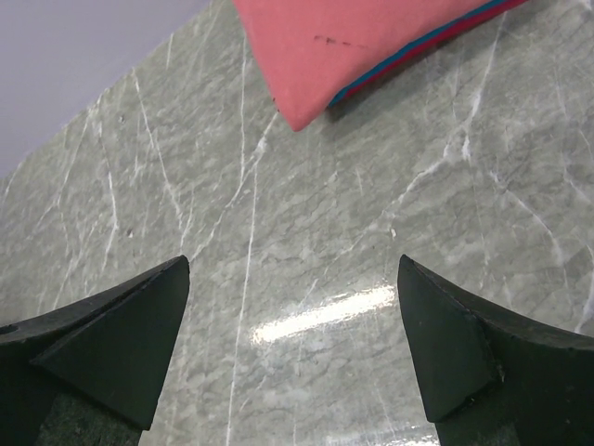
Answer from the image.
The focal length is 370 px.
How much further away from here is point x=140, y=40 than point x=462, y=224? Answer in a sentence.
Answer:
It's 0.268m farther away.
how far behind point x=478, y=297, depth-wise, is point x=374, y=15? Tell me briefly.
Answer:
Just about 0.185m.
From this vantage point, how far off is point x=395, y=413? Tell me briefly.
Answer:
0.285m.
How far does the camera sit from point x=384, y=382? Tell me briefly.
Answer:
Close to 0.294m.
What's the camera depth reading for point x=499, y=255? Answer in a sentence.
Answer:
That's 0.273m.
